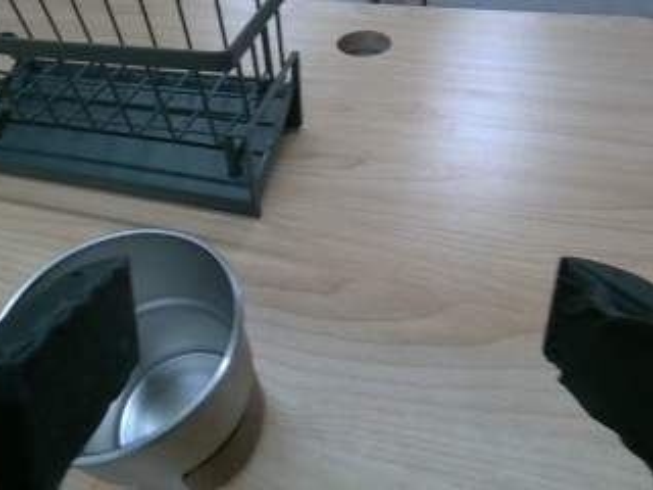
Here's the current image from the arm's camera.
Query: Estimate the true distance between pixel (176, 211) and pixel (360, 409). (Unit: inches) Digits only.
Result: 6.6
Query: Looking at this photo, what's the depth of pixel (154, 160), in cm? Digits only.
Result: 28.3
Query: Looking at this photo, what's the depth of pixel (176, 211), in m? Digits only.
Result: 0.278
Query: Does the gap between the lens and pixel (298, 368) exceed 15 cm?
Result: Yes
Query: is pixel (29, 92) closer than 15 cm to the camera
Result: No
